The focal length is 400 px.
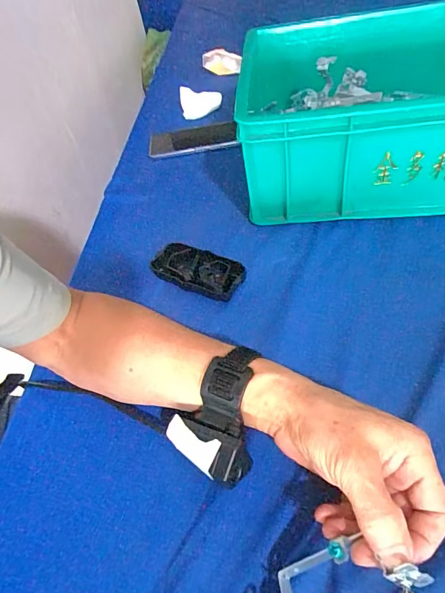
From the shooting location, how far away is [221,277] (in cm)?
46.6

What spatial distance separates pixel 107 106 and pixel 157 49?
0.314 metres

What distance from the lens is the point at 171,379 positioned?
335 mm

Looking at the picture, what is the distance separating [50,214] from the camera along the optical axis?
3.308 ft

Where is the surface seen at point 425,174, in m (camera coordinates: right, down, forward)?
(0.234, -0.141, 0.465)

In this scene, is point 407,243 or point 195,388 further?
point 407,243

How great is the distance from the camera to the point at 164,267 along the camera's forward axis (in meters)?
0.484

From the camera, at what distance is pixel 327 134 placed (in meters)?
0.434

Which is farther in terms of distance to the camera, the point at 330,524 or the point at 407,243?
the point at 407,243

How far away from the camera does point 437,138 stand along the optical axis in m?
0.428

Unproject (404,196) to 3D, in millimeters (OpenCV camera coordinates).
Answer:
(222, -121, 491)

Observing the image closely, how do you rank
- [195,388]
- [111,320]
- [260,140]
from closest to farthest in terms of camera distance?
[195,388] < [111,320] < [260,140]

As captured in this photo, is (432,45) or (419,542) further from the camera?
(432,45)

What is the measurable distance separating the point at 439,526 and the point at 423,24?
67.4 centimetres

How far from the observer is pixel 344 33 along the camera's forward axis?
613 mm

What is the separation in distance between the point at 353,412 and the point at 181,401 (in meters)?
0.143

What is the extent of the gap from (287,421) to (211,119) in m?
0.652

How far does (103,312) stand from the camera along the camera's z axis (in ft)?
1.214

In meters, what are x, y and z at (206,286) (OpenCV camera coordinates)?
(-0.019, -0.012, 0.467)

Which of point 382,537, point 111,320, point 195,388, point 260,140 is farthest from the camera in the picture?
point 260,140

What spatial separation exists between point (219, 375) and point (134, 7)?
1565 mm

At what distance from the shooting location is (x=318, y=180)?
19.22 inches
